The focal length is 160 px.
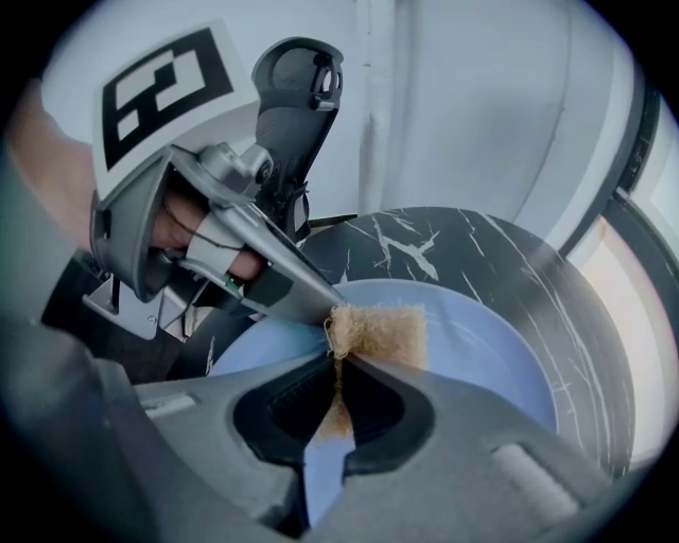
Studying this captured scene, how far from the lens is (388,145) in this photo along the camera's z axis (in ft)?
1.86

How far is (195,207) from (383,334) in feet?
0.42

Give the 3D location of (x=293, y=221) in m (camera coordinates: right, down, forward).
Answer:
(-0.199, -0.213, 0.645)

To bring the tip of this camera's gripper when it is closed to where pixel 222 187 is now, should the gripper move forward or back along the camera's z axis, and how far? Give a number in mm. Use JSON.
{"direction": "back", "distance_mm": 59}

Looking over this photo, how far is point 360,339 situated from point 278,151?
64.2 centimetres

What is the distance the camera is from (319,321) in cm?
11.4

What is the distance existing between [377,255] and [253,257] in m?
0.15

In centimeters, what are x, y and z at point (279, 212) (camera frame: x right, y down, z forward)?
(-24.3, -23.5, 59.6)

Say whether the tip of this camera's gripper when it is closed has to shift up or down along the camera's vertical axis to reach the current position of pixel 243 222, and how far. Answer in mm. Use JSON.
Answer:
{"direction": "up", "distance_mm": 72}

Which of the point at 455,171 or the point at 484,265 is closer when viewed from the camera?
the point at 484,265

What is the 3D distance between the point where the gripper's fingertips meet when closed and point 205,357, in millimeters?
124

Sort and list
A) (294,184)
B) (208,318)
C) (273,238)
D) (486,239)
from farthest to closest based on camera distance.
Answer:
(294,184), (486,239), (208,318), (273,238)

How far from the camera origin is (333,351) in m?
0.10

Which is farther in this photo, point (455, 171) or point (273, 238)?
point (455, 171)

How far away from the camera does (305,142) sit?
1.786ft

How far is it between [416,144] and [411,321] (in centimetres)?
84.0

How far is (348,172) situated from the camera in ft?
2.62

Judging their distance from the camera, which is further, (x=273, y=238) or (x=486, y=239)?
(x=486, y=239)

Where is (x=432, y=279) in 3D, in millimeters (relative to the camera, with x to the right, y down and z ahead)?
(100, 9, 160)

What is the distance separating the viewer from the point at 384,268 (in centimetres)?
17.2

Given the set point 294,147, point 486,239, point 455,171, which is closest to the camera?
point 486,239

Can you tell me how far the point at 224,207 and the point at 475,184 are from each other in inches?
24.59

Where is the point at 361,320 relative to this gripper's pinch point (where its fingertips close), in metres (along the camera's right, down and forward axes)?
(0.022, -0.017, 0.005)

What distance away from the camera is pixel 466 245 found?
19.2 cm

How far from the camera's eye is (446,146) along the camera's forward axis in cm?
43.7

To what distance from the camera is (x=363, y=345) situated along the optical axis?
10.8 centimetres

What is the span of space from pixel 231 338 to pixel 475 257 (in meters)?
0.30
